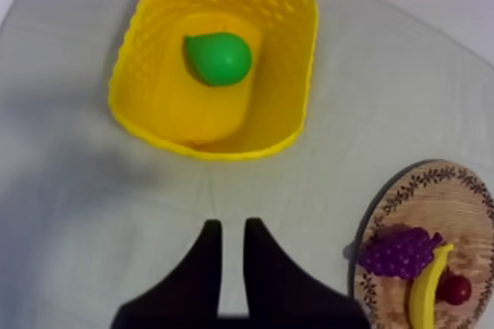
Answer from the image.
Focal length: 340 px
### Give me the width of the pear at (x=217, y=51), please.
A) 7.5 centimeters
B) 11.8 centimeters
A) 7.5 centimeters

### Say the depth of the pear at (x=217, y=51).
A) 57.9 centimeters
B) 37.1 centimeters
B) 37.1 centimeters

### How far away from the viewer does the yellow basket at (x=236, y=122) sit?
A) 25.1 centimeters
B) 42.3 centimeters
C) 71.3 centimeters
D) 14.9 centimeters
B) 42.3 centimeters

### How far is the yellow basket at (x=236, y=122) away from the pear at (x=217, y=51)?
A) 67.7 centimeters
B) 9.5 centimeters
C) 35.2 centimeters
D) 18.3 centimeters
B) 9.5 centimeters

